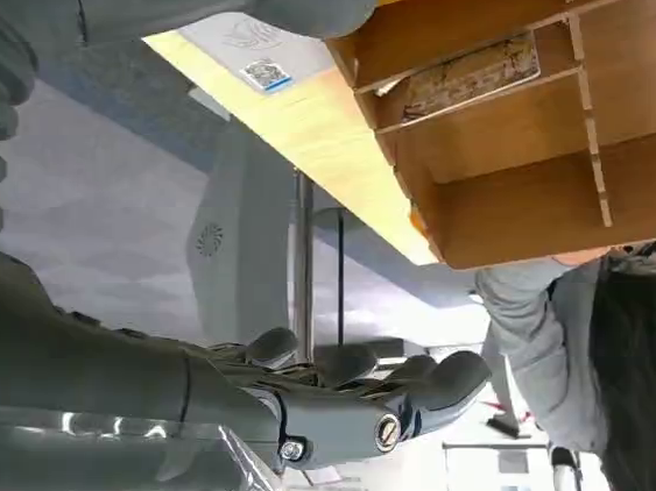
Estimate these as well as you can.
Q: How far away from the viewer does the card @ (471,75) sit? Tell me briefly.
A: Roughly 20.1 centimeters from the viewpoint.
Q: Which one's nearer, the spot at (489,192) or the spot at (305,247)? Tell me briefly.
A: It's the spot at (489,192).
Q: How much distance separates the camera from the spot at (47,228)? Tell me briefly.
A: Somewhere near 249.1 centimeters.
